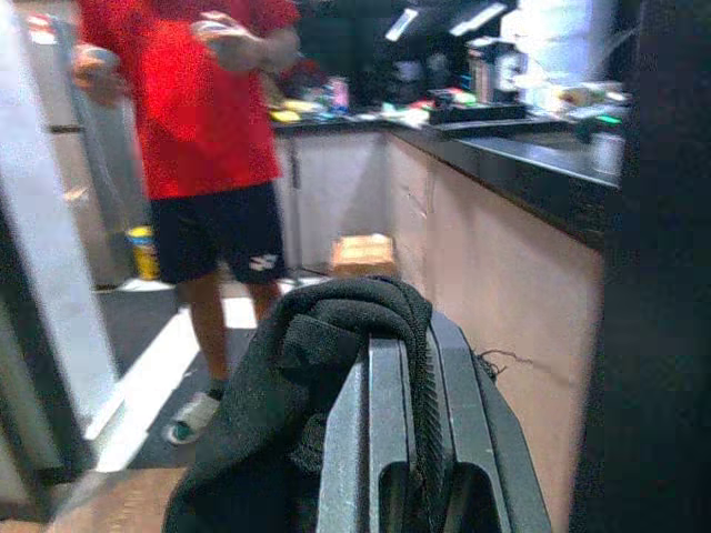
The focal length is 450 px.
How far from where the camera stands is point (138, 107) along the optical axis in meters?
1.02

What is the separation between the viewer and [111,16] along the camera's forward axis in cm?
95.4

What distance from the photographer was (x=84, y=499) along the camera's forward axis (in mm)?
1090

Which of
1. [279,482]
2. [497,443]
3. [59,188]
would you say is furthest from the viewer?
[59,188]

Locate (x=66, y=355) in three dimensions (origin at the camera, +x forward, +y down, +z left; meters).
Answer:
(1.111, 0.232, 0.716)

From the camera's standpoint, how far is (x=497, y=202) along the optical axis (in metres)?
0.74

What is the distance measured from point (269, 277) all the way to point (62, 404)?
581 mm

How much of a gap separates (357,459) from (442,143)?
0.95 m

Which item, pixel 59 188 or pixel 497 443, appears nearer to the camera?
pixel 497 443

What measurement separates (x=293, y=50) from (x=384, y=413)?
3.604 feet

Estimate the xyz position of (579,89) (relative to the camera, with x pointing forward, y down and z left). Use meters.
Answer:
(1.158, -0.449, -0.582)

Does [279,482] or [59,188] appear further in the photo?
[59,188]

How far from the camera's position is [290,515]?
0.345 feet

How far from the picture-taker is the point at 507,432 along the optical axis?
73mm

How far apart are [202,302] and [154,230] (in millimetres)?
233

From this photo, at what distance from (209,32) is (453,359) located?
92.1cm

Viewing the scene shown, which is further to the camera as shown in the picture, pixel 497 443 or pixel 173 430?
pixel 173 430

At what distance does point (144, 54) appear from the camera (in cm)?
96.4

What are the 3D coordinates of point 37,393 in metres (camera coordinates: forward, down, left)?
(1.039, 0.304, 0.736)

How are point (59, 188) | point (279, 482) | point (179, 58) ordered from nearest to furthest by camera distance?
point (279, 482)
point (179, 58)
point (59, 188)

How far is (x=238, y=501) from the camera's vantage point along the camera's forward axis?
110mm

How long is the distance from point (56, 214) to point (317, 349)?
4.111 ft

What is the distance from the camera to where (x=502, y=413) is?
7.6 cm
